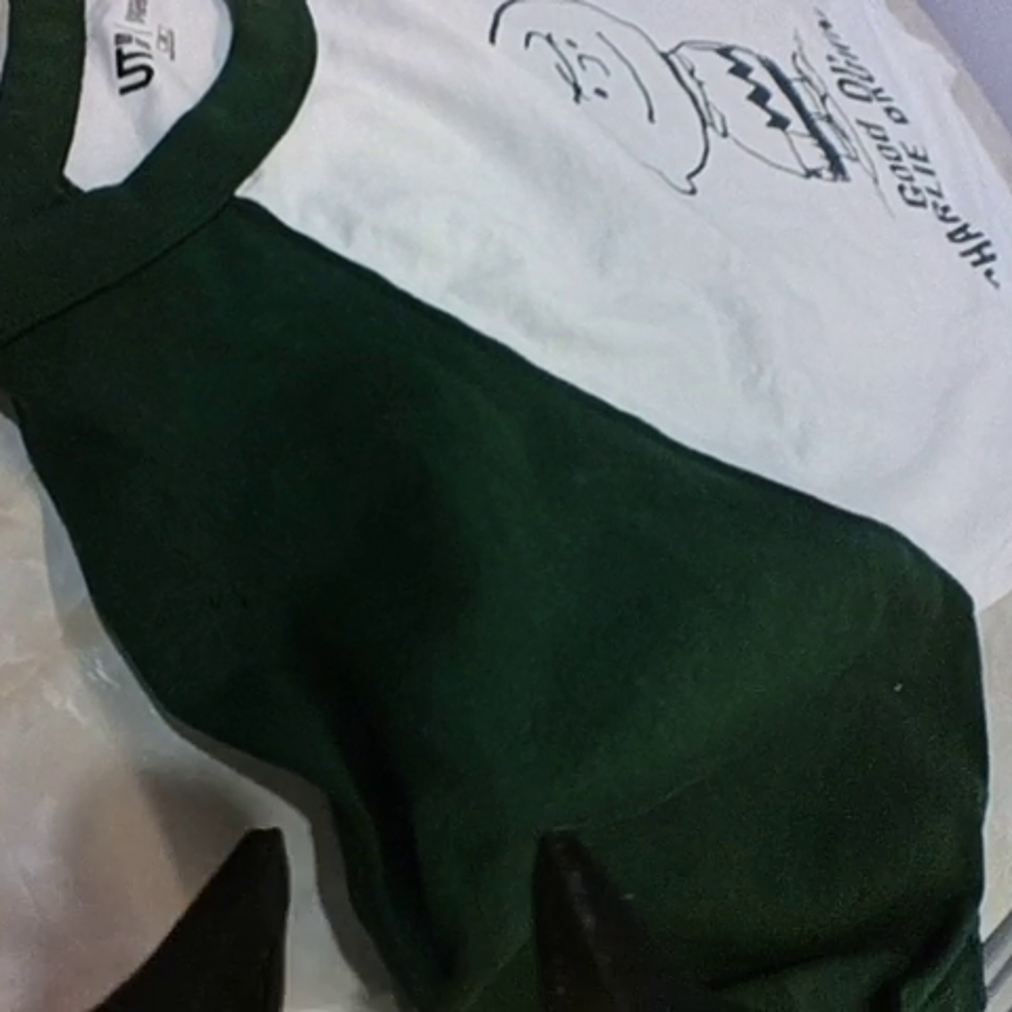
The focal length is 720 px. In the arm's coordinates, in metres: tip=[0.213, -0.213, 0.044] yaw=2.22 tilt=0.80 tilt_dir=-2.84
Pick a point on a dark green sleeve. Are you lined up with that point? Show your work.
Dark green sleeve: at (540, 696)
Going straight down, the gripper lands at: (357, 834)
Gap right in the image ≈ 0.032 m
Gap up in the image ≈ 0.025 m
Image right, in the arm's axes = (cos(yaw), sin(yaw)) = (cos(2.22), sin(2.22)) = (-0.605, 0.797)
Image up, in the arm's axes = (-sin(yaw), cos(yaw)) = (-0.797, -0.605)
Move = gap right × image right + gap up × image up = 0.032 × (-0.605, 0.797) + 0.025 × (-0.797, -0.605) = (-0.039, 0.010) m
Goal = tip + move = (0.213, -0.213) + (-0.039, 0.010) = (0.174, -0.203) m
Length of the move = √((-0.039)² + 0.010²) = 0.040 m
Lined up (within 0.02 m)? 0.040 ≥ 0.02, so no
